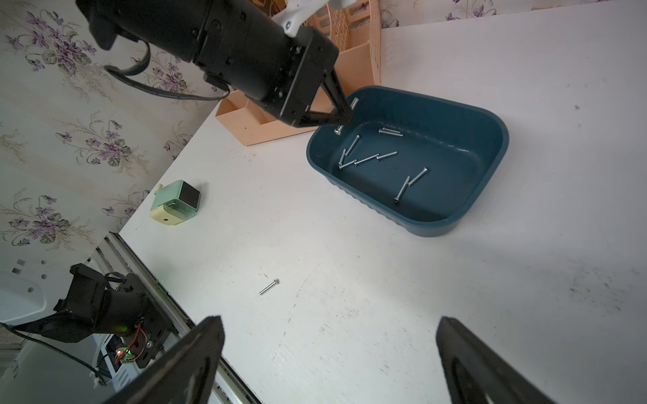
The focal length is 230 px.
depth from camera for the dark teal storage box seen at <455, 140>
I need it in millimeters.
It's 327 millimeters away.

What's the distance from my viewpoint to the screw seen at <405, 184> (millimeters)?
333 millimeters.

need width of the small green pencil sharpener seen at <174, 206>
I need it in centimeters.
I'd estimate 9.0 centimeters.

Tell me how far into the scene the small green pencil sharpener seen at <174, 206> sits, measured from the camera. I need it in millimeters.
The camera is 469 millimeters from the small green pencil sharpener seen at <174, 206>.

